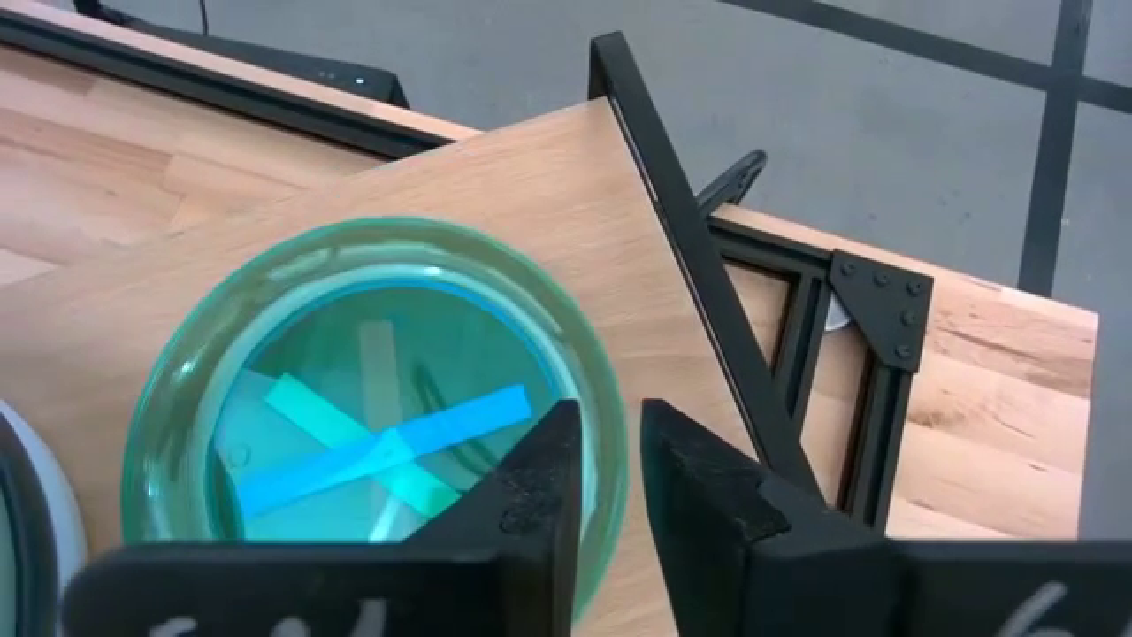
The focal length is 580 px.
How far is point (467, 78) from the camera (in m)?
1.348
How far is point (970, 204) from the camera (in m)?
1.280
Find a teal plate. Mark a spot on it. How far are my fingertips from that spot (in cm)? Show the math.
Where the fingertips would meet: pixel (620, 421), depth ≈ 10.9 cm
Teal plate: pixel (375, 356), depth ≈ 20.2 cm
Forward = object depth - fingertip depth = 20.2 - 10.9 = 9.3 cm
Right of the fingertips ≈ -7.7 cm
Down from the fingertips ≈ -0.7 cm
Distance = √(forward² + right² + down²) = √(9.3² + (-7.7)² + (-0.7)²) = 12.1 cm
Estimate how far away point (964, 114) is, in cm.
133.6
